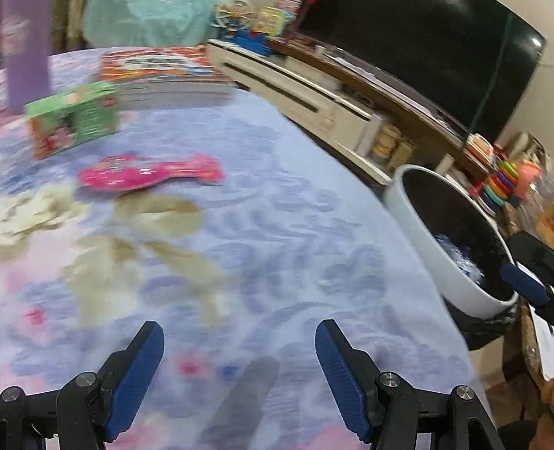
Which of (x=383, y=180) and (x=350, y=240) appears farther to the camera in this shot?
(x=383, y=180)

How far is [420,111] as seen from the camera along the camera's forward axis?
1070 millimetres

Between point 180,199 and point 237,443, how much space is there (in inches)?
6.03

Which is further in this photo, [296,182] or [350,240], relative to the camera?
[296,182]

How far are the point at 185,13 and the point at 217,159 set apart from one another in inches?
68.48

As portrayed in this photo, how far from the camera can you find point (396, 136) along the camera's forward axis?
1161 mm

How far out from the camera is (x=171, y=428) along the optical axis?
92mm

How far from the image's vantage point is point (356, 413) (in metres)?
0.07

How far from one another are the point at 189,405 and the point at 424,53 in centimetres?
146.6

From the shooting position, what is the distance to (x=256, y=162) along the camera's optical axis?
0.24 m

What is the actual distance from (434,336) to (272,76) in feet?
4.85

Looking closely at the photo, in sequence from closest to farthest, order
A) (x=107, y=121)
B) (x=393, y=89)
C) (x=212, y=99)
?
(x=107, y=121)
(x=212, y=99)
(x=393, y=89)

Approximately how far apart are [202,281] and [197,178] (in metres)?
0.09

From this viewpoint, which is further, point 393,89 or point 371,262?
point 393,89

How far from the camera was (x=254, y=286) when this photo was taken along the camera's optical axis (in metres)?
0.16

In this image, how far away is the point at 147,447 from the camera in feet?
0.27

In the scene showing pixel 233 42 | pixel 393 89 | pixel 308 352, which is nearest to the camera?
pixel 308 352

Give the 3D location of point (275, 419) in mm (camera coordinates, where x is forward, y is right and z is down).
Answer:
(110, 2, 91)

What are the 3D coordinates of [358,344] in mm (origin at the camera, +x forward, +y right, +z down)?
(154, 51, 70)

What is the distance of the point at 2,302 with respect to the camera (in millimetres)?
91

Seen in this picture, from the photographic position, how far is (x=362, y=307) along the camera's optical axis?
17.4 centimetres

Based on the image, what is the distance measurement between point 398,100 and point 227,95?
41.19 inches

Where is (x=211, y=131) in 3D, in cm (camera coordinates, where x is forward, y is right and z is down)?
(26.7, -6.3, -9.5)
